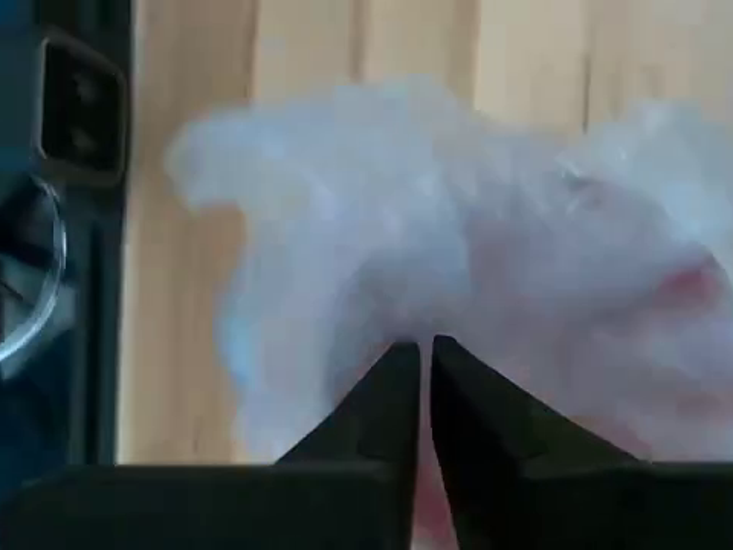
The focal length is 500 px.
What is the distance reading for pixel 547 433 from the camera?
6.4 centimetres

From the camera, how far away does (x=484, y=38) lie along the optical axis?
0.619 ft

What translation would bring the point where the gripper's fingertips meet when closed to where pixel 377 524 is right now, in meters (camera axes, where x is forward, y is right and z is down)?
(-0.074, -0.014, -0.001)

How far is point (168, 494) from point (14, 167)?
0.164 m

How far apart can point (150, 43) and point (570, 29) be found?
164 millimetres

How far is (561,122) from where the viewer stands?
0.187 meters

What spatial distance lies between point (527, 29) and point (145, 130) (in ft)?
0.497

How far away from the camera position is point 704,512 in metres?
0.034

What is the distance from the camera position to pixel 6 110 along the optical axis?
155 millimetres

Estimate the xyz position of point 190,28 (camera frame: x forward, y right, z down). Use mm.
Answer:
(196, -69, -97)

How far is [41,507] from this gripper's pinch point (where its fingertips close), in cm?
8.3

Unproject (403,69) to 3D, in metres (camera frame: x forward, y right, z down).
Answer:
(0.183, 0.014, -0.076)

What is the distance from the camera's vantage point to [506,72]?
0.618 feet

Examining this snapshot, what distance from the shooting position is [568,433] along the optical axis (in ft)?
0.210

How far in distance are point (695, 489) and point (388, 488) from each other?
2.2 cm

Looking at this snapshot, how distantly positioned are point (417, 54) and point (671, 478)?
183 mm

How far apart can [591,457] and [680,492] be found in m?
0.026

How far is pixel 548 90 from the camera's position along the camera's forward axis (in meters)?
0.187

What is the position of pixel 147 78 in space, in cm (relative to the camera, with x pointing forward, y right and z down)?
(19.7, -8.6, -7.7)

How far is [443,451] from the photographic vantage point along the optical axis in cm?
9.3
